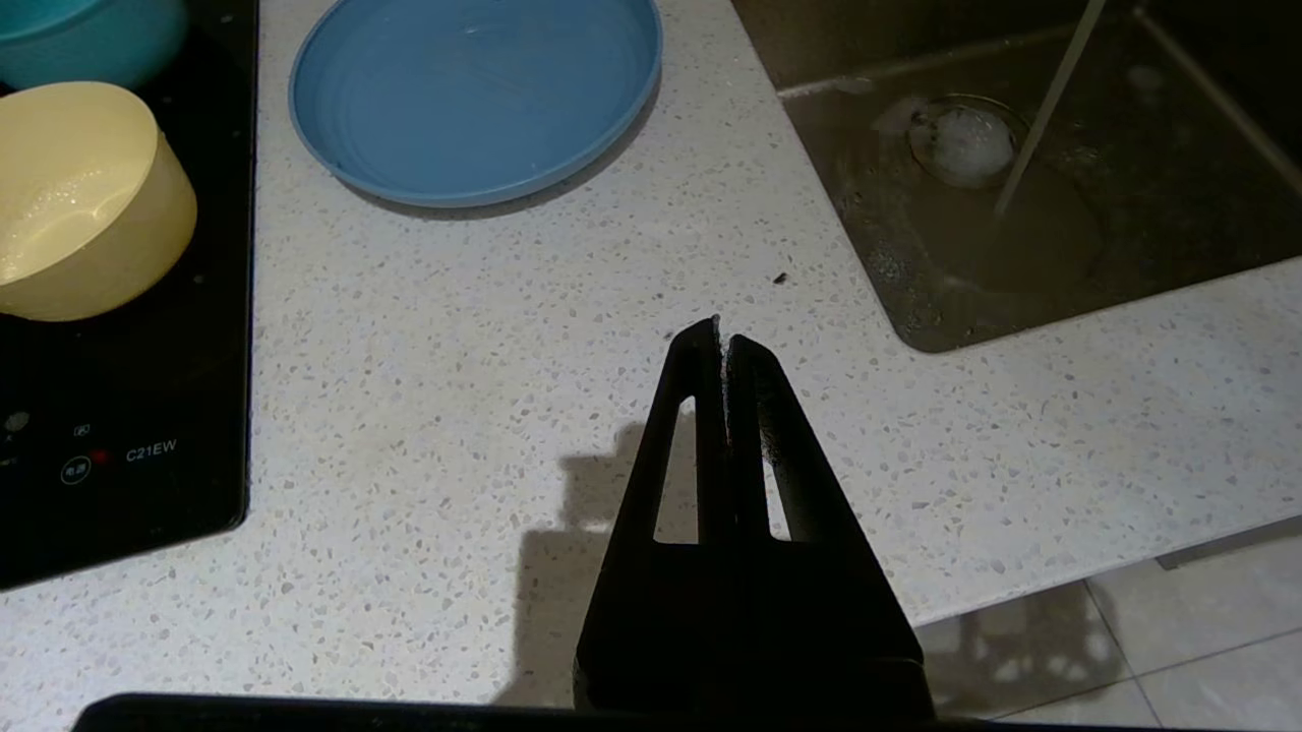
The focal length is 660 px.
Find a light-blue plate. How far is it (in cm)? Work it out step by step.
Pixel: (474, 93)
Edge pixels: (289, 105), (649, 105)
Size in pixels = 649 - 289 = 360 px
Actual size ≈ 19.1 cm
Distance = focal length * actual size / size in pixels = 660 * 19.1 / 360 = 35.0 cm
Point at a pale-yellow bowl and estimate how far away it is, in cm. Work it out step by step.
Pixel: (87, 198)
Edge pixels: (98, 82), (98, 314)
Size in pixels = 314 - 82 = 232 px
Actual size ≈ 11.2 cm
Distance = focal length * actual size / size in pixels = 660 * 11.2 / 232 = 31.9 cm
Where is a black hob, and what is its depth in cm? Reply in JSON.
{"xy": [122, 446], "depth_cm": 28.4}
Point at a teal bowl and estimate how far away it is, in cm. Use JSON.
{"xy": [93, 36], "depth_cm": 33.8}
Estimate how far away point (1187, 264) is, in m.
0.549
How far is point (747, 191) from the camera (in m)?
0.333
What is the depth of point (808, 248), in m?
0.317
